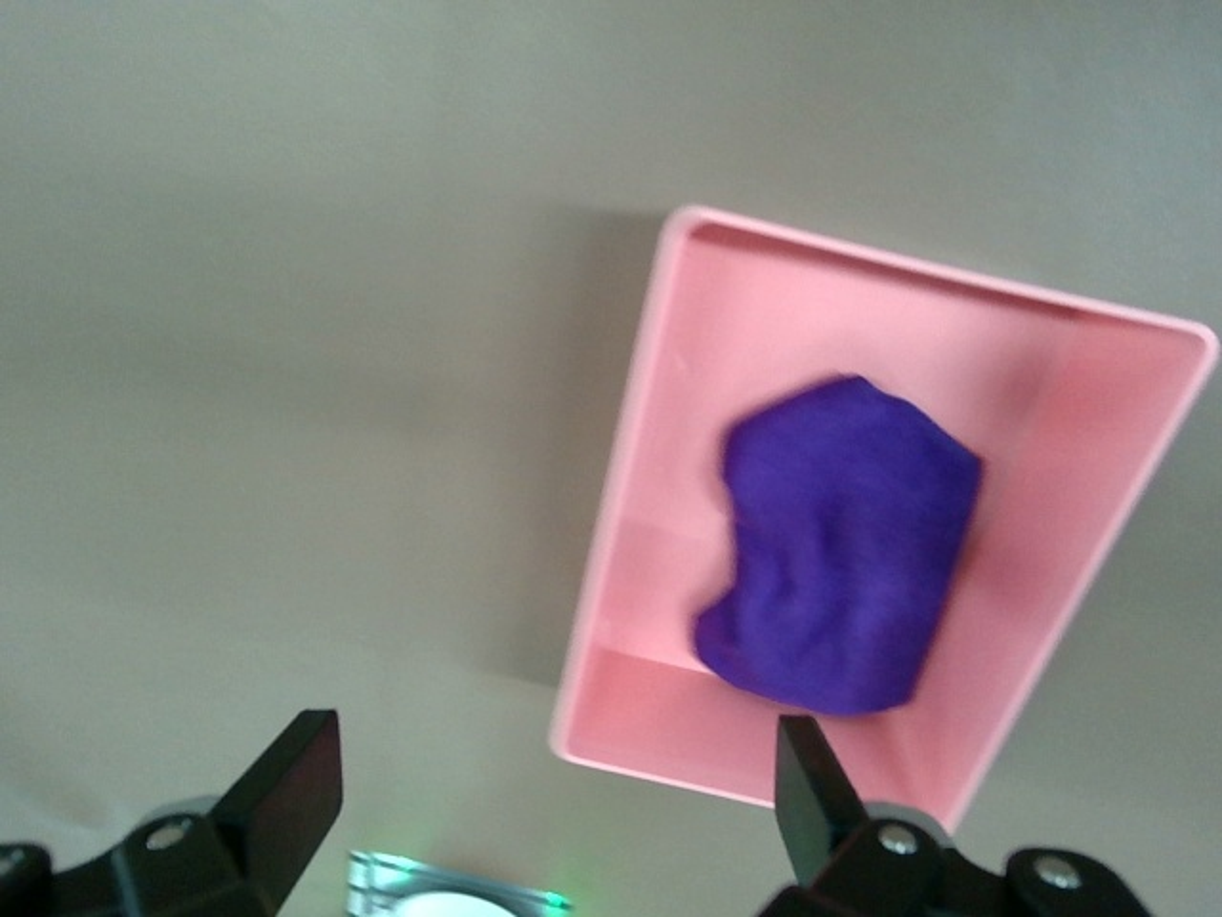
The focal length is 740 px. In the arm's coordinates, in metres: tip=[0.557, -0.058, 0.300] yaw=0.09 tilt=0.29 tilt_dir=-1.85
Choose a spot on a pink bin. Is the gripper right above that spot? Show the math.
Pink bin: pixel (650, 480)
Spot straight below the gripper: (635, 417)
Error right in the picture ≈ 0.003 m
Error up in the picture ≈ -0.073 m
Picture right, in the arm's axes = (cos(yaw), sin(yaw)) = (cos(0.09), sin(0.09)) = (0.996, 0.090)
Picture up, in the arm's axes = (-sin(yaw), cos(yaw)) = (-0.090, 0.996)
Move = error right × picture right + error up × picture up = 0.003 × (0.996, 0.090) + (-0.073) × (-0.090, 0.996) = (0.010, -0.072) m
New position = tip + move = (0.557, -0.058) + (0.010, -0.072) = (0.567, -0.130) m
Distance to move = √(0.010² + (-0.072)²) = 0.073 m
Lined up (within 0.02 m)? 0.073 ≥ 0.02, so no
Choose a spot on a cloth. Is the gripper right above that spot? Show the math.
Cloth: pixel (850, 545)
Spot straight below the gripper: (635, 417)
Error right in the picture ≈ 0.129 m
Error up in the picture ≈ -0.103 m
Picture right, in the arm's axes = (cos(yaw), sin(yaw)) = (cos(0.09), sin(0.09)) = (0.996, 0.090)
Picture up, in the arm's axes = (-sin(yaw), cos(yaw)) = (-0.090, 0.996)
Move = error right × picture right + error up × picture up = 0.129 × (0.996, 0.090) + (-0.103) × (-0.090, 0.996) = (0.138, -0.091) m
New position = tip + move = (0.557, -0.058) + (0.138, -0.091) = (0.695, -0.149) m
Distance to move = √(0.138² + (-0.091)²) = 0.165 m
Lined up (within 0.02 m)? 0.165 ≥ 0.02, so no
